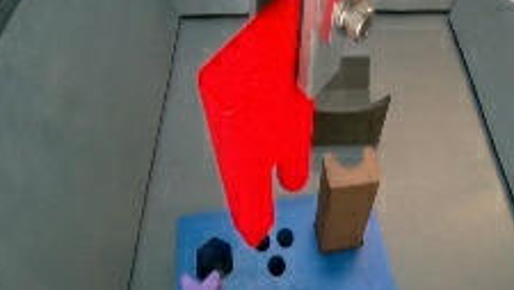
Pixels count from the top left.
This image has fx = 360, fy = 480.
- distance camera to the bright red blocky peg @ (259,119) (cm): 15.1
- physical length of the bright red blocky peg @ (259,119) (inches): 3.9
